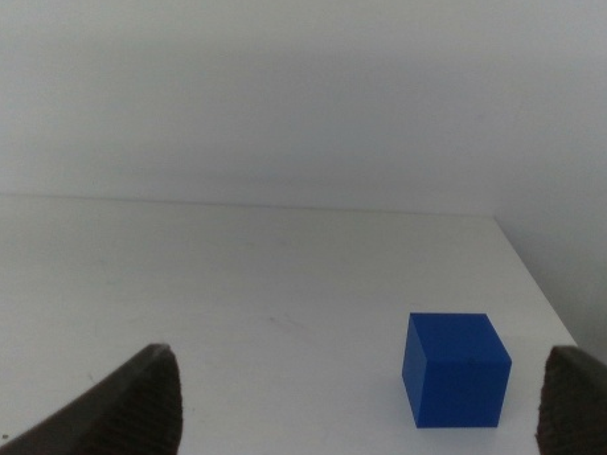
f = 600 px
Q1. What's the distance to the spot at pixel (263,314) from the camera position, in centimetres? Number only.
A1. 46.3

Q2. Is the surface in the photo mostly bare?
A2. Yes, most of the surface is empty.

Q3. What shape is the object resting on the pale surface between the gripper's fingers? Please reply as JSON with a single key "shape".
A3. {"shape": "cube"}

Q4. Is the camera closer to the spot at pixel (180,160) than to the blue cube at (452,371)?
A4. no

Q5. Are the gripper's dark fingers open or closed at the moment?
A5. Open, spread apart

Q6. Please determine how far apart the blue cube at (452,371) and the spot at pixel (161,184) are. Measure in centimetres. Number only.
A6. 41.8

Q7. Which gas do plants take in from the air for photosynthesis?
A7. Carbon dioxide

